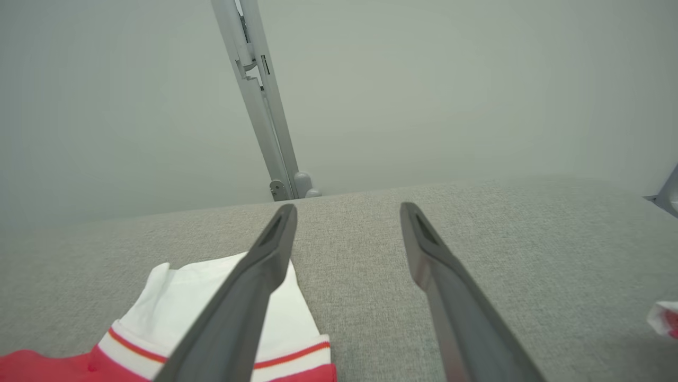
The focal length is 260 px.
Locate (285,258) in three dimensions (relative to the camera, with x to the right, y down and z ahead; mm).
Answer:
(-18, 23, 89)

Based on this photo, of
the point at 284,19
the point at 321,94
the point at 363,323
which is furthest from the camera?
the point at 321,94

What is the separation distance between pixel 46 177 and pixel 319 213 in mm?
811

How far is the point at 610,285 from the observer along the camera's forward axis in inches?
7.12

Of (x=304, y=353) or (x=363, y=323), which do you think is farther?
(x=363, y=323)

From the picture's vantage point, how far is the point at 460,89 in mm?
514

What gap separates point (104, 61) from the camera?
0.491 meters

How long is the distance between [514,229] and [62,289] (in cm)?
43.4

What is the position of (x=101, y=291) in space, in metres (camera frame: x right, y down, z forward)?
(-0.218, 0.093, 0.233)

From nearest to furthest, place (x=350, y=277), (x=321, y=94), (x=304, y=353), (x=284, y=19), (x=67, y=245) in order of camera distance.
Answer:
(x=304, y=353) → (x=350, y=277) → (x=67, y=245) → (x=284, y=19) → (x=321, y=94)

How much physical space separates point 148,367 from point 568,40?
72.4 cm

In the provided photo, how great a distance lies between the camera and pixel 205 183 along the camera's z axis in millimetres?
643

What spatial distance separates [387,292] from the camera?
19.8cm

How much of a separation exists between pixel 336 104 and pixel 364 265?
401 mm

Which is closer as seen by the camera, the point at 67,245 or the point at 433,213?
the point at 433,213

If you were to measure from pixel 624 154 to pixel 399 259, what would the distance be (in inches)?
28.35

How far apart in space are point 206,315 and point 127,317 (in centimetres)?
18.1

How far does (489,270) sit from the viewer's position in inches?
8.00

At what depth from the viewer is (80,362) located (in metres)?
0.168

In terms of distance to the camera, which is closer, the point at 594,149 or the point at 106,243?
the point at 106,243

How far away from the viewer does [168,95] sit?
1.729 ft

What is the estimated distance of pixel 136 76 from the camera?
50.6cm

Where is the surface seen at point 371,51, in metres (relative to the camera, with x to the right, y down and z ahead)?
(0.062, -0.258, 0.484)
